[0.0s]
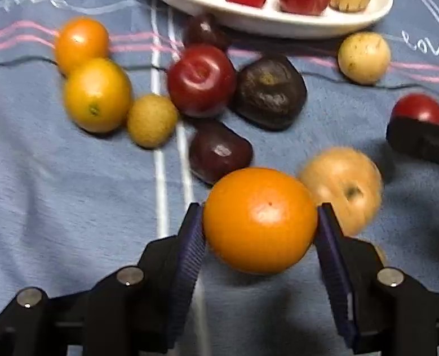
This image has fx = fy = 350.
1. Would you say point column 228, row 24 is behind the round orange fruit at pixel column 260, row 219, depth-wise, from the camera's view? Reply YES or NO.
YES
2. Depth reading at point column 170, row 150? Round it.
~0.18 m
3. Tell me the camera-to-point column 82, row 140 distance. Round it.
~0.18 m
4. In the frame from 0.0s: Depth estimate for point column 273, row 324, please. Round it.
~0.14 m
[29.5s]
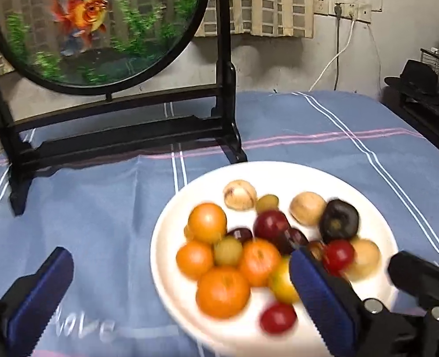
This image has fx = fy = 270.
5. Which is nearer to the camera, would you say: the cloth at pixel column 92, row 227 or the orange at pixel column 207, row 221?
the orange
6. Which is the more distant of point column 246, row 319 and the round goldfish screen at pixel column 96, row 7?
the round goldfish screen at pixel column 96, row 7
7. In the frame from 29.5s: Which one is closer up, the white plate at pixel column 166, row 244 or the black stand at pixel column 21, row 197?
the white plate
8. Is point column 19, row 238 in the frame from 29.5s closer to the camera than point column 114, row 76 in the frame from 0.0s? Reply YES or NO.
NO
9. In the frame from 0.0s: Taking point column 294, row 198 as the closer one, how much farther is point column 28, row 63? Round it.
~0.08 m
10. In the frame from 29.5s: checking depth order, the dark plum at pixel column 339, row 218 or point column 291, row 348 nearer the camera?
point column 291, row 348
